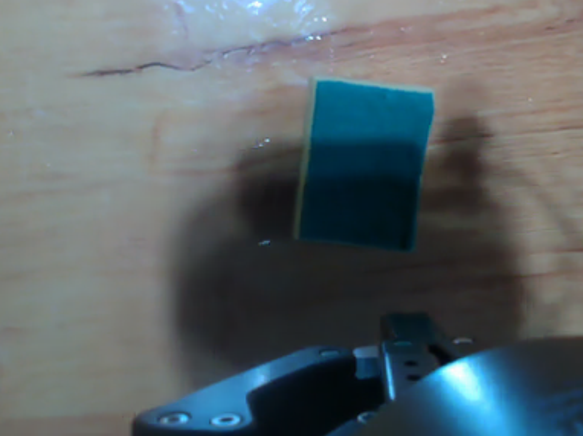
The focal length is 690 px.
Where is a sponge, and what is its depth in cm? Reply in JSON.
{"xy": [368, 119], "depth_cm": 41.3}
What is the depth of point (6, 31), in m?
0.393
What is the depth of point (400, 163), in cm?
42.0
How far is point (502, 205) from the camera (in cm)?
43.2
